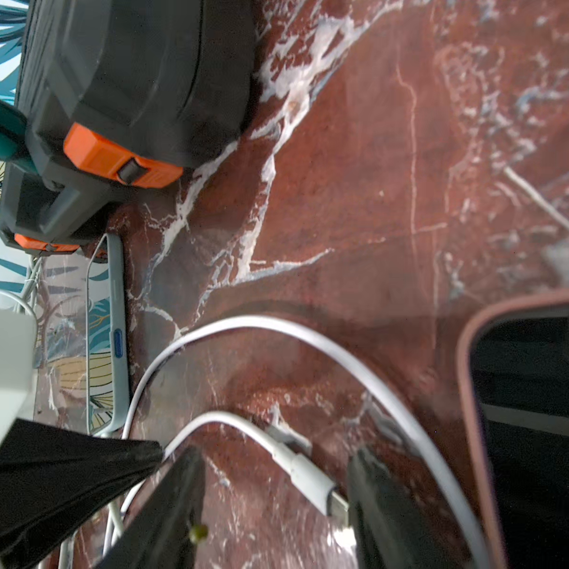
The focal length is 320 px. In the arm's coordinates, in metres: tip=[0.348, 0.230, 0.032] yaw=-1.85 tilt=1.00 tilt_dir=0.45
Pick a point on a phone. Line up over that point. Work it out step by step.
Phone: pixel (113, 376)
Spot straight below the gripper: (321, 448)
Gap right in the image: about -0.176 m
Gap up in the image: about 0.015 m
Image right, in the arm's axes = (cos(yaw), sin(yaw)) = (cos(-1.85), sin(-1.85)) = (-0.276, -0.961)
Image up, in the arm's axes = (-sin(yaw), cos(yaw)) = (0.961, -0.276)
Move = gap right * image right + gap up * image up = -0.176 * (-0.276, -0.961) + 0.015 * (0.961, -0.276) = (0.063, 0.165) m
Target = tip + move = (0.348, 0.230) + (0.063, 0.165) = (0.411, 0.395) m
Distance to move = sqrt(0.063^2 + 0.165^2) = 0.177 m
Lined up before the move (within 0.02 m)? 0.177 >= 0.02, so no
